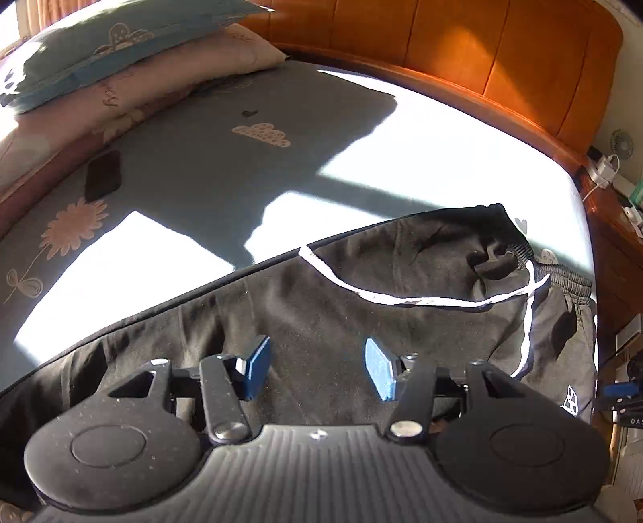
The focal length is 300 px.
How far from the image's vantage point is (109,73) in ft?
1.339

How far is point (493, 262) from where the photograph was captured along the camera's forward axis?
33.3 cm

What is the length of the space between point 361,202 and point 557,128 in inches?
28.97

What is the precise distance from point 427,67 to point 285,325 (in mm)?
856

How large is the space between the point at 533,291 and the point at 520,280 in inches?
0.92

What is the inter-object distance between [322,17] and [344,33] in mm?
103

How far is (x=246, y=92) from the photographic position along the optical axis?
618mm

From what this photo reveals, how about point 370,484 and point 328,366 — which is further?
point 328,366

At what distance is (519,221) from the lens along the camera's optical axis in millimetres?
411

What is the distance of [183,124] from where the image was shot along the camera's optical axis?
0.542 metres

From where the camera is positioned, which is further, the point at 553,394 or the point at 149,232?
the point at 149,232

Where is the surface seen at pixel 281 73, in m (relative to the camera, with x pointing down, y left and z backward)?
(-0.549, 0.101, -0.695)

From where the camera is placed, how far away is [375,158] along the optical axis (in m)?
0.472

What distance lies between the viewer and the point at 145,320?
300mm

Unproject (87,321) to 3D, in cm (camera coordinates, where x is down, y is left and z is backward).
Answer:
(6.2, 29.4, -29.5)

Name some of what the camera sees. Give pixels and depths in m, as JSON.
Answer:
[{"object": "sunlit bed", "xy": [225, 172], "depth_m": 0.443}, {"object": "black trousers", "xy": [361, 305], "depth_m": 0.319}]

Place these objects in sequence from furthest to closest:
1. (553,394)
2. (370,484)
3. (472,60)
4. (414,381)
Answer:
(472,60) > (553,394) > (414,381) > (370,484)

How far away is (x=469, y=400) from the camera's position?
0.071 meters
